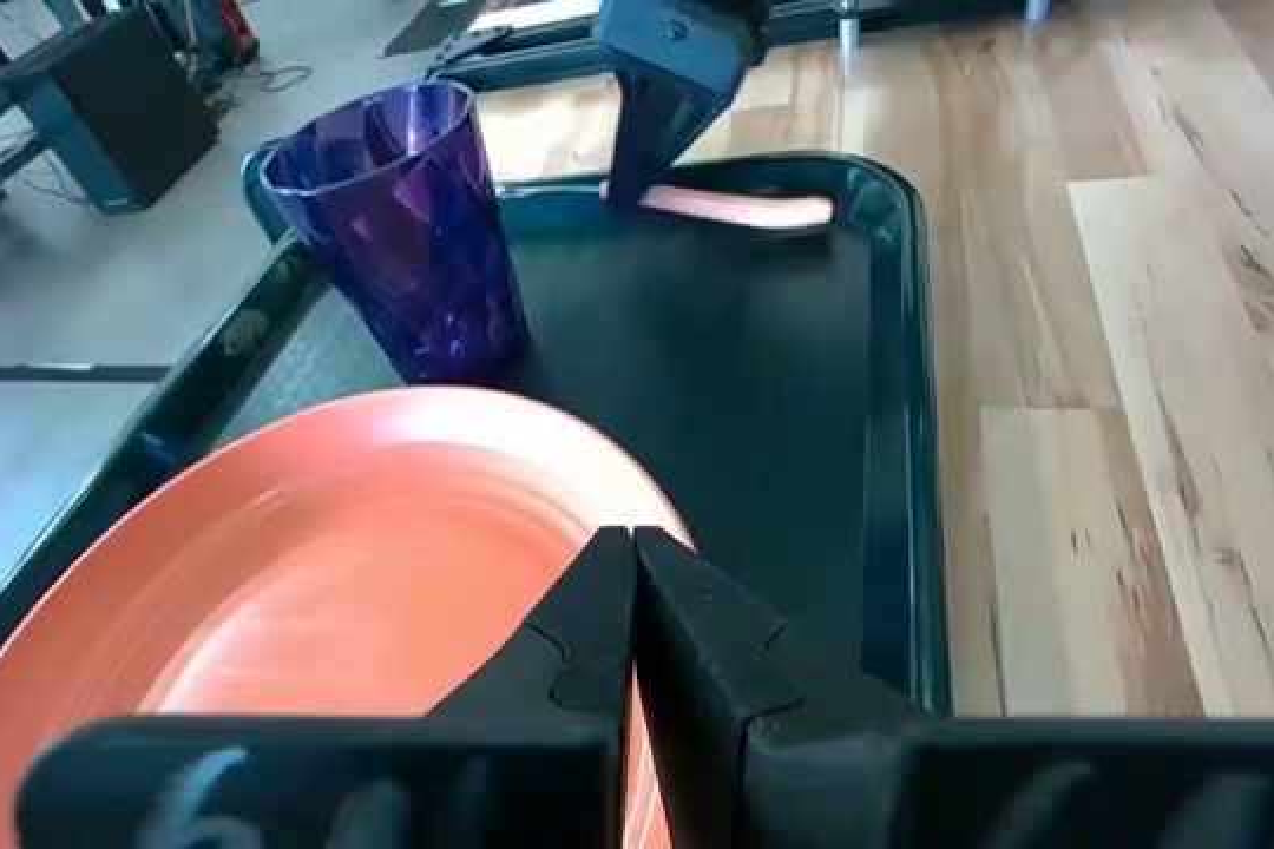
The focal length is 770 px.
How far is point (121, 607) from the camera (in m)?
0.271
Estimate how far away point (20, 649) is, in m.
0.251
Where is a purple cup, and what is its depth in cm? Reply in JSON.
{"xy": [376, 178], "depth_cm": 26.1}
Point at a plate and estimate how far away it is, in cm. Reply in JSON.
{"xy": [317, 578], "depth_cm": 28.4}
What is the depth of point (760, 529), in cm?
26.0
